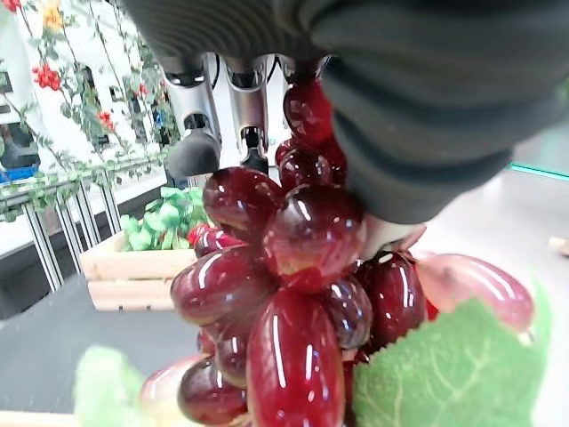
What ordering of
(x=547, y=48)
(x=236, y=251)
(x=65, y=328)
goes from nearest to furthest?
(x=547, y=48) < (x=236, y=251) < (x=65, y=328)

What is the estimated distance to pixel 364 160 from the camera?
2.69 inches

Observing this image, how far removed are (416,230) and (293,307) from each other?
47mm

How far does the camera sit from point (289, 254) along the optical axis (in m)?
0.075

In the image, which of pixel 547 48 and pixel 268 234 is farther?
pixel 268 234

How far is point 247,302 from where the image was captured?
0.085 metres

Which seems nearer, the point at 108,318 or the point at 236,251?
the point at 236,251

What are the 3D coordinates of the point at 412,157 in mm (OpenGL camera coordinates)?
(27, 16, -62)

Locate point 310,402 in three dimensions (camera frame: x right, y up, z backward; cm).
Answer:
(0.4, -3.8, -6.2)

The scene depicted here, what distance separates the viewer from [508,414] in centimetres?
8.5

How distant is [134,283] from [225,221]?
0.614 m

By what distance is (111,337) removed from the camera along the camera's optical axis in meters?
0.546

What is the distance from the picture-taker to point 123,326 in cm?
57.5

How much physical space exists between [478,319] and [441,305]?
0.037 ft

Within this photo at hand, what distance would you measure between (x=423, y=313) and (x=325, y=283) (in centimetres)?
4.0

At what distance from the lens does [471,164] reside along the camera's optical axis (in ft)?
0.205

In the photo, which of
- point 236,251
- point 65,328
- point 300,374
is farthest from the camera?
point 65,328

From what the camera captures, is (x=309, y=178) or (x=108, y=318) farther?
(x=108, y=318)

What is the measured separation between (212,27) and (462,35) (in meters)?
0.058

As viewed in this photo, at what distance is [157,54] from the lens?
0.092 m

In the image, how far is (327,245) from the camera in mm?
73

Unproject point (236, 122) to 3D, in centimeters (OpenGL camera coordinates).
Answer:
(-2.9, 5.9, -15.3)

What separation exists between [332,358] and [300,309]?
0.014 meters
